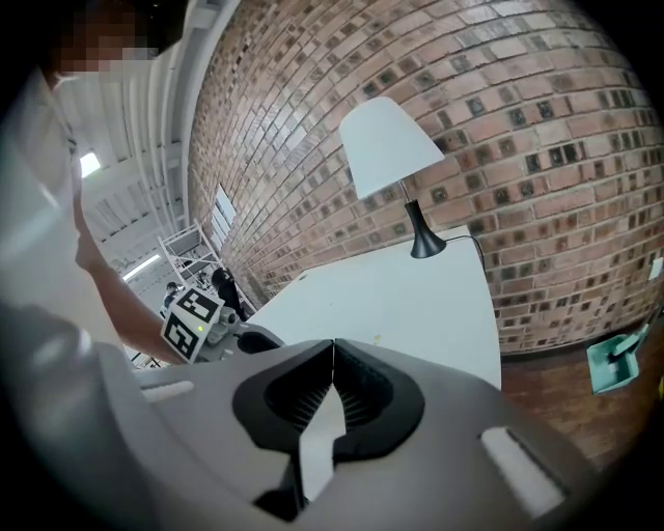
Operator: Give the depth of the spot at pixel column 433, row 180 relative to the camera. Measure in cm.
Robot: About 36.3 centimetres
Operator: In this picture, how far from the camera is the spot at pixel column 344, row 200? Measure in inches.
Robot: About 21.7 inches
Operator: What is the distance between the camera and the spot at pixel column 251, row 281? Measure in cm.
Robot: About 168.8 centimetres
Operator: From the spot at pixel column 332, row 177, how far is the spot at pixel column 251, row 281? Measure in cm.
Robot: About 158.4 centimetres
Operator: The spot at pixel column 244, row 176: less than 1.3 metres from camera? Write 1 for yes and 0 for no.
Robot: 1
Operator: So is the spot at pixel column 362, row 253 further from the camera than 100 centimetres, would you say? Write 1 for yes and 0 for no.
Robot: 0
